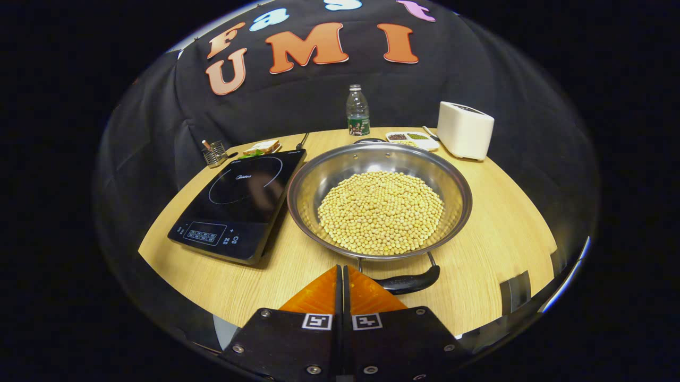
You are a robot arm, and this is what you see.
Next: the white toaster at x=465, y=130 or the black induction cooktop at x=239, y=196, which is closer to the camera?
the black induction cooktop
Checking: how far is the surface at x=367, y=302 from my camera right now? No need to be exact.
8 centimeters
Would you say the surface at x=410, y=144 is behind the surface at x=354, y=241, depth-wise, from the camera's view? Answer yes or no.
yes
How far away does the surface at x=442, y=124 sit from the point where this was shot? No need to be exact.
44 centimeters
